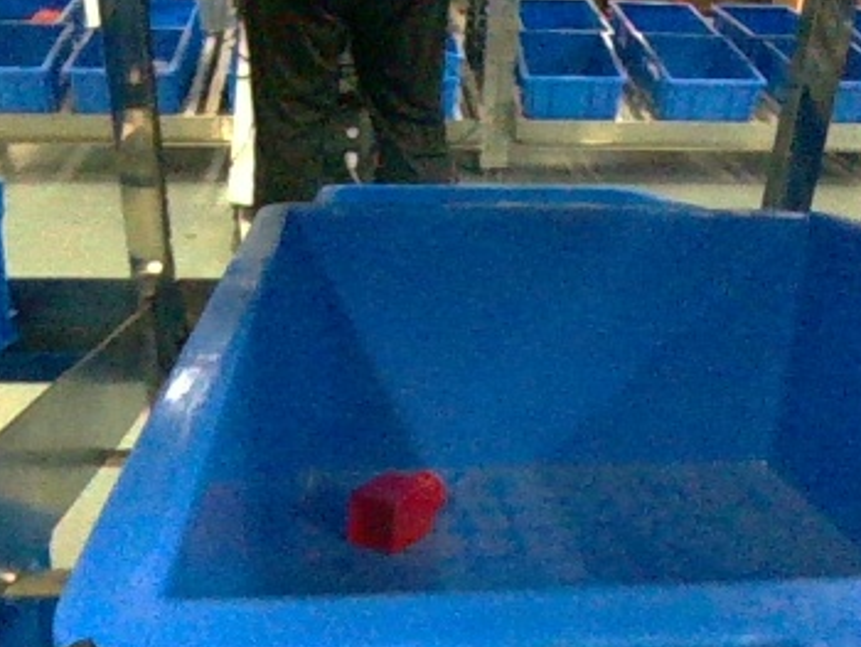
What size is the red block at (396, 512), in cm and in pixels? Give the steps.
Actual size ≈ 5.5 cm
Edges: (348, 512), (441, 512)
Apparent size = 441 - 348 = 93 px
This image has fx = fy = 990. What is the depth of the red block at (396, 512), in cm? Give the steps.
Depth = focal length × actual size / apparent size = 990 × 5.5 / 93 = 58.5 cm
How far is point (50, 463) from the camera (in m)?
0.68
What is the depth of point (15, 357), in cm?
102.2
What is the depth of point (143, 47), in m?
0.91
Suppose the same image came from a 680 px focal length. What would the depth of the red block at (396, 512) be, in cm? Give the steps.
Depth = focal length × actual size / apparent size = 680 × 5.5 / 93 = 40.2 cm
